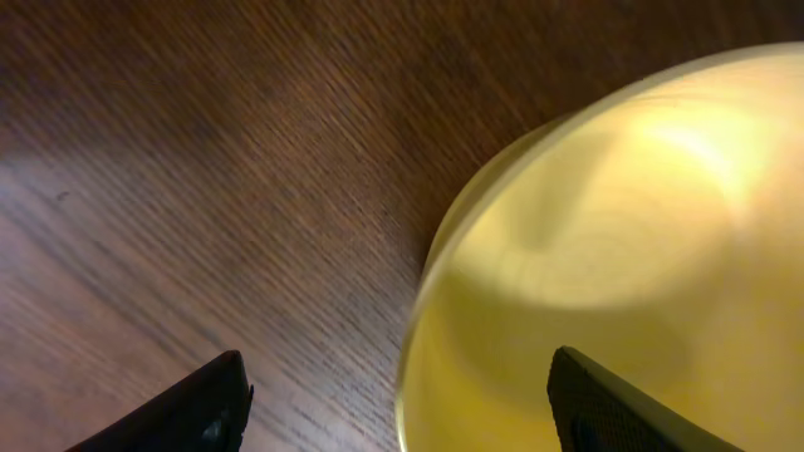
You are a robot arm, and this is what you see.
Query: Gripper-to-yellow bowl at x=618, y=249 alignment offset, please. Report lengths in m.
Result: To line the gripper up with the yellow bowl, it should move 0.063 metres to the right and 0.015 metres up.
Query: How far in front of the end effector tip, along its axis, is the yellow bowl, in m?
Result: Only counting the approach direction, the yellow bowl is forward of the fingertip plane by 0.032 metres.
